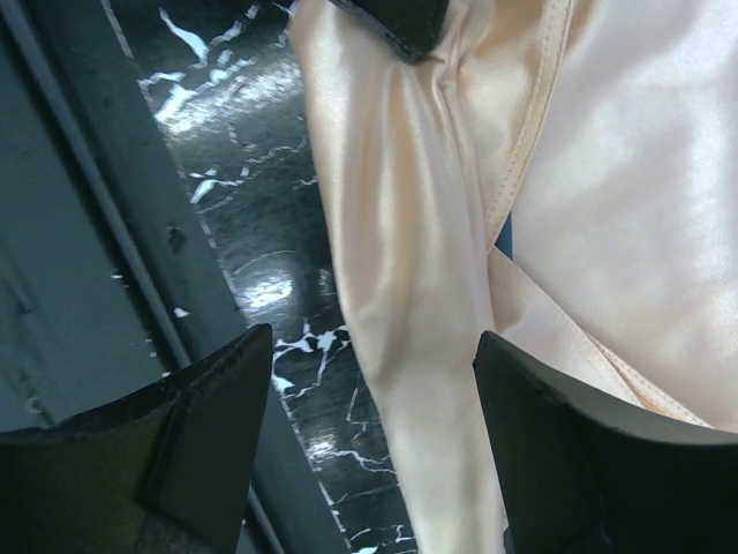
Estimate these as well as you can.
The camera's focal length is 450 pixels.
- What depth does the camera see the surface at <286, 436> at? (in millimeters) Return JSON.
- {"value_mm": 214}
- What depth does the camera see the surface at <535, 306> at? (in millimeters) Return JSON.
- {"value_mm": 198}
- What depth does the camera see the surface at <34, 237> at? (in millimeters) Return JSON.
- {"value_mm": 190}
- What depth does the camera see the surface at <407, 328> at? (in millimeters) Return JSON.
- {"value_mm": 189}
- What depth does the camera see the surface at <245, 126> at? (in millimeters) Return JSON.
- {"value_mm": 183}
- What depth does the camera see the surface at <92, 405> at? (in millimeters) Return JSON.
- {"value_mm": 206}
- What depth would a depth sensor at the camera report for the surface at <313, 387>? (in millimeters) Return JSON.
- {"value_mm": 207}
